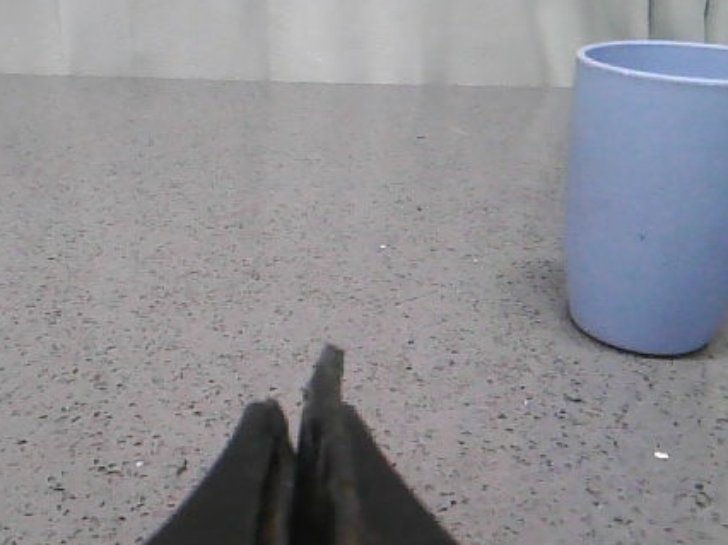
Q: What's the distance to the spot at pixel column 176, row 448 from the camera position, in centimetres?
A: 25.6
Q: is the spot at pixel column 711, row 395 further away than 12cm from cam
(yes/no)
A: yes
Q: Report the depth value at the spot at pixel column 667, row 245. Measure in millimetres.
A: 300
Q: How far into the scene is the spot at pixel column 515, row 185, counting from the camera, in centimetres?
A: 51.6
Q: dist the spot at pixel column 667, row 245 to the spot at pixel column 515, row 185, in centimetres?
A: 22.1
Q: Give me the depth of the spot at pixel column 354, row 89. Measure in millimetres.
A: 751
